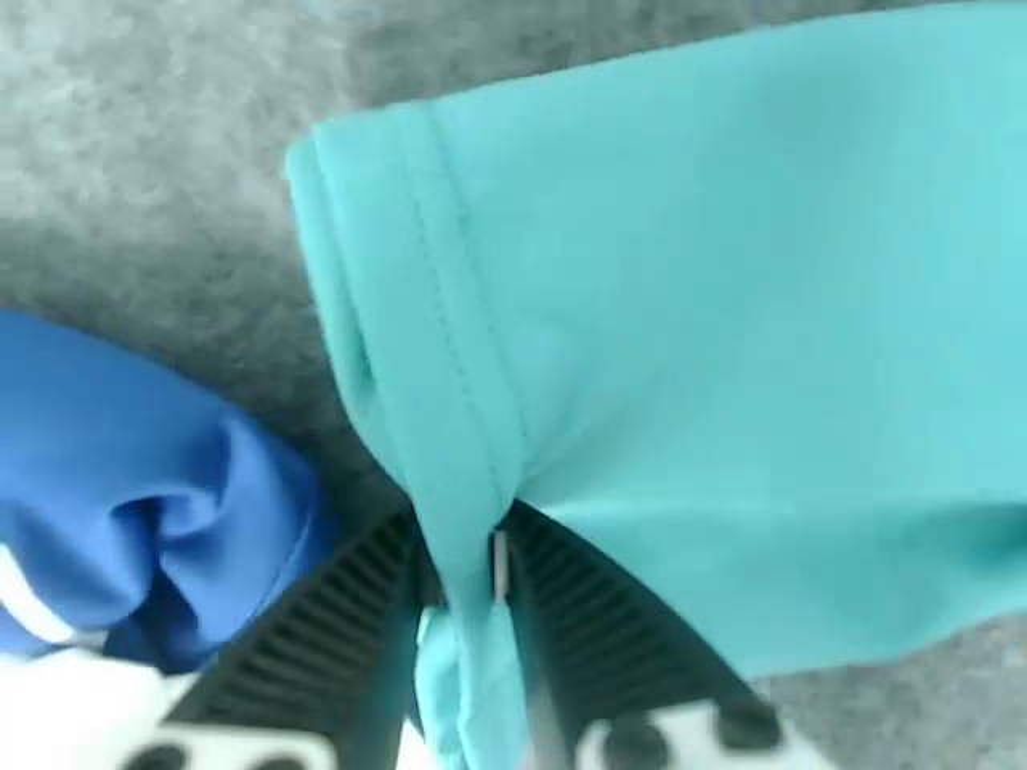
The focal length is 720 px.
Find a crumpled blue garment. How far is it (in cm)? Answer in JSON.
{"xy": [146, 514], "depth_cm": 12.3}
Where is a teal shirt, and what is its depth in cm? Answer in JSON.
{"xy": [722, 321], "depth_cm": 13.8}
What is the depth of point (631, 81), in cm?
12.4
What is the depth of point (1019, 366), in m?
0.142
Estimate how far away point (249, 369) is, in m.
0.163
